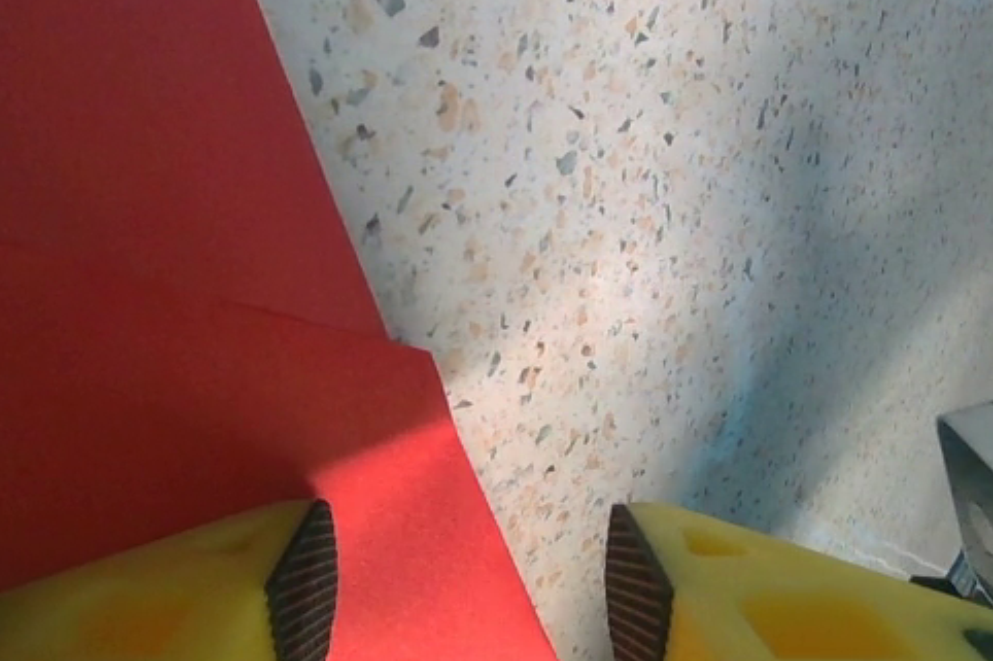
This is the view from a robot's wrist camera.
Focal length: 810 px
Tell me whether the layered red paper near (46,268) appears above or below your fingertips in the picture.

Above.

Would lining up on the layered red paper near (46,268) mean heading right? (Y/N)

N.

